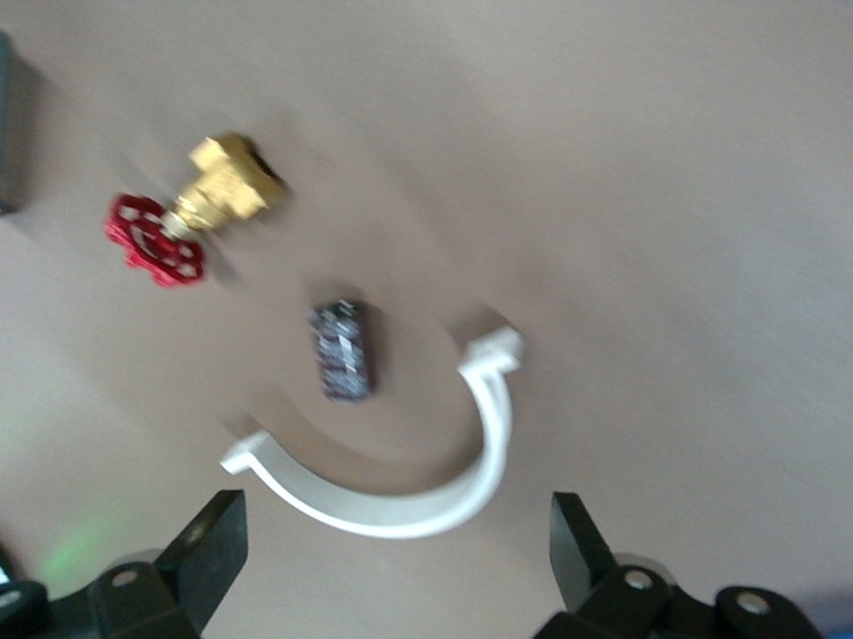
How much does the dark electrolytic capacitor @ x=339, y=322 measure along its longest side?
5.2 cm
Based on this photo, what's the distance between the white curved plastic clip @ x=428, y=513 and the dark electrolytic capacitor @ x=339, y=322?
13.0 cm
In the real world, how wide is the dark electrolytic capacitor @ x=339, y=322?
2.6 cm
